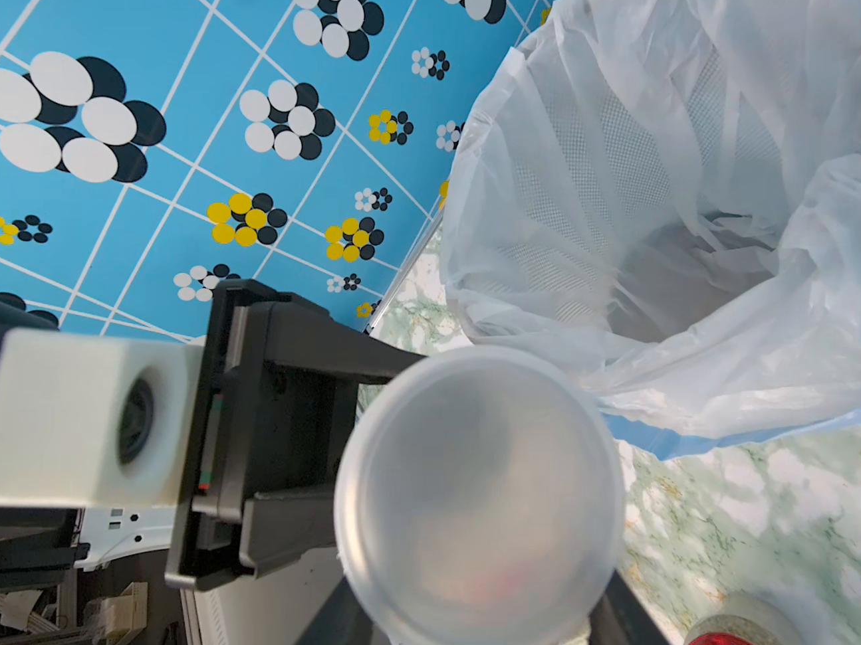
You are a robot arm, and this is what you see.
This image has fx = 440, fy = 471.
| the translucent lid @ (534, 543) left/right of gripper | right |
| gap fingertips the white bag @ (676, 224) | 438mm |
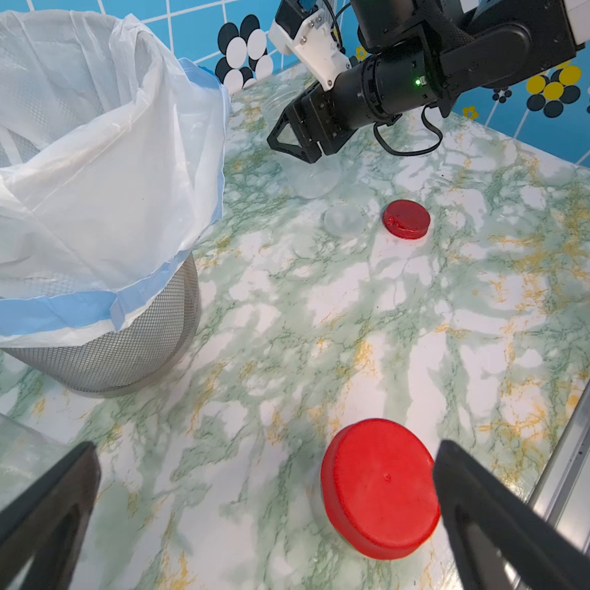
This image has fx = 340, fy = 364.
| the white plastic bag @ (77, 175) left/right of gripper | left |
